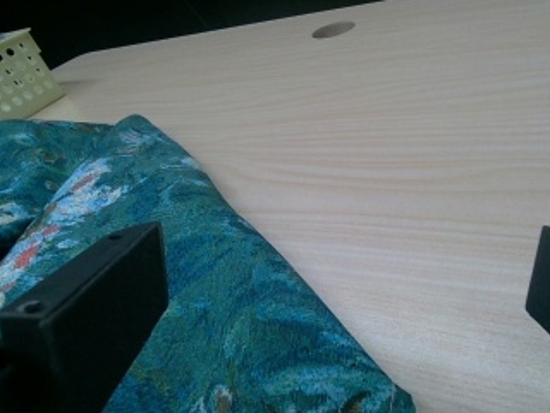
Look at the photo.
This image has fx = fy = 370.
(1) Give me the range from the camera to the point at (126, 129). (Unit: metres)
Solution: approximately 0.267 metres
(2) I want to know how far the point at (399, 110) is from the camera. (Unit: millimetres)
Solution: approximately 236 millimetres
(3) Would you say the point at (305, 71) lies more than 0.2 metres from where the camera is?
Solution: yes
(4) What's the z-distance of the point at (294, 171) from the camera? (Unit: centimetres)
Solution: approximately 22.5 centimetres
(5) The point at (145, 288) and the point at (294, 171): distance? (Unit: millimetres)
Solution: approximately 153 millimetres
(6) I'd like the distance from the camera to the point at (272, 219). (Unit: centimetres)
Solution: approximately 19.8 centimetres
